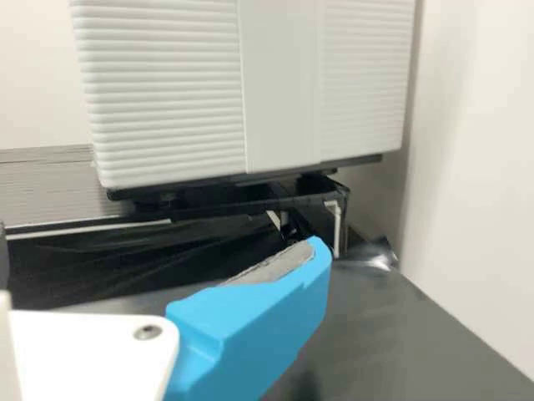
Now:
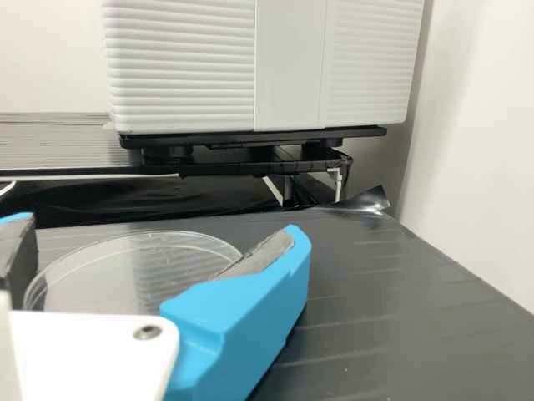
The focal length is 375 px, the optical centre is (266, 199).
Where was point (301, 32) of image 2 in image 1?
[287, 69]
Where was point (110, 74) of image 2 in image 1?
[91, 130]
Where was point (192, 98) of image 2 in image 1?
[179, 146]
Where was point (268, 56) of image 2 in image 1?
[255, 96]
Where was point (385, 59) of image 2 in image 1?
[374, 89]
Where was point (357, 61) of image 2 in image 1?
[347, 93]
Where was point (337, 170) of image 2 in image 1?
[335, 204]
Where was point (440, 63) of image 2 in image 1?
[431, 87]
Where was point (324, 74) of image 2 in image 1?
[314, 109]
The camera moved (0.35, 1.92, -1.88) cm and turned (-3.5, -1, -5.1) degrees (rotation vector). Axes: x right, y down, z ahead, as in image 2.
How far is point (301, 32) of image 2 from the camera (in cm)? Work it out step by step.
Match in image 1: (287, 69)
Lens distortion: small
Without the rotation = (287, 69) rotated by (3.5, 1, 5.1) degrees = (307, 45)
Disparity in y = 45 − 32 = 13 px
Pixels from centre = 45 − 199 = -154 px
Depth = (focal length × move down − pixels from centre × move ahead) ÷ disparity = (375 × 1.92 − (-154) × (-1.88)) ÷ 13 = (720 − 289.52) ÷ 13 = 430.48 ÷ 13 = 33.1 cm
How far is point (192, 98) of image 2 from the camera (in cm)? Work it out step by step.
Match in image 1: (179, 146)
Lens distortion: small
Without the rotation = (179, 146) rotated by (3.5, 1, 5.1) degrees = (191, 115)
Disparity in y = 115 − 98 = 17 px
Pixels from centre = 115 − 199 = -84 px
Depth = (focal length × move down − pixels from centre × move ahead) ÷ disparity = (375 × 1.92 − (-84) × (-1.88)) ÷ 17 = (720 − 157.92) ÷ 17 = 562.08 ÷ 17 = 33.1 cm
